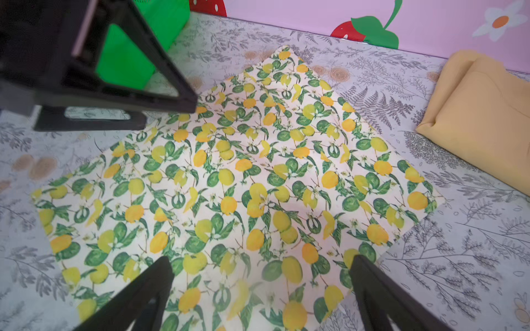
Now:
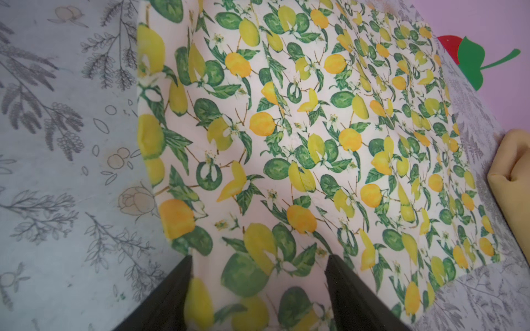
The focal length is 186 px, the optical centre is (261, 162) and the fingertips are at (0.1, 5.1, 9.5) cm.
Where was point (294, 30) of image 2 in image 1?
[166, 157]
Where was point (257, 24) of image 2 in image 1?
[140, 176]
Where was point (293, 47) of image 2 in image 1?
[170, 168]
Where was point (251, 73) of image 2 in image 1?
[145, 211]
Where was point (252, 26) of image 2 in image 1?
[137, 180]
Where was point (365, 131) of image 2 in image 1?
[234, 192]
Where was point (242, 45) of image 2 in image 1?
[133, 197]
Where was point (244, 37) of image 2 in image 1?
[133, 191]
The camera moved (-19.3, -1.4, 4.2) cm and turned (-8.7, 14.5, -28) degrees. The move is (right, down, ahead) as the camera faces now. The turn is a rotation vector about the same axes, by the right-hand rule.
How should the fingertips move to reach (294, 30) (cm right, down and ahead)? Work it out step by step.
Match in image 1: (166, 157)
Lens distortion: small
Without the rotation = (166, 157) rotated by (8.7, -14.5, 28) degrees = (118, 58)
Parallax in x = 118 − 294 = -176 px
Pixels from centre = 118 − 261 = -143 px
Depth = (focal length × move right − pixels from centre × move ahead) ÷ parallax = (186 × (-19.3) − (-143) × 4.2) ÷ (-176) = (-3589.8 − (-600.6)) ÷ (-176) = -2989.2 ÷ (-176) = 17.0 cm
Right of the camera ≈ 3.0 cm
Down from the camera ≈ -11.3 cm
From the fingertips = (right, down, depth) − fingertips = (3.0, -11.3, 17.0) − (0.1, 5.1, 9.5) = (2.9, -16.4, 7.5) cm
Would closing now pinch that exact spot? no
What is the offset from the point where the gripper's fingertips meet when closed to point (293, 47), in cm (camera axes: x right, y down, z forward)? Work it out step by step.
Match in image 1: (170, 168)
Lens distortion: small
Without the rotation = (170, 168) rotated by (8.7, -14.5, 28) degrees = (118, 73)
Parallax in x = 118 − 293 = -175 px
Pixels from centre = 118 − 261 = -143 px
Depth = (focal length × move right − pixels from centre × move ahead) ÷ parallax = (186 × (-19.3) − (-143) × 4.2) ÷ (-175) = (-3589.8 − (-600.6)) ÷ (-175) = -2989.2 ÷ (-175) = 17.1 cm
Right of the camera ≈ 2.9 cm
Down from the camera ≈ -9.9 cm
From the fingertips = (right, down, depth) − fingertips = (2.9, -9.9, 17.1) − (0.1, 5.1, 9.5) = (2.8, -15.0, 7.6) cm
Would closing now pinch that exact spot? no
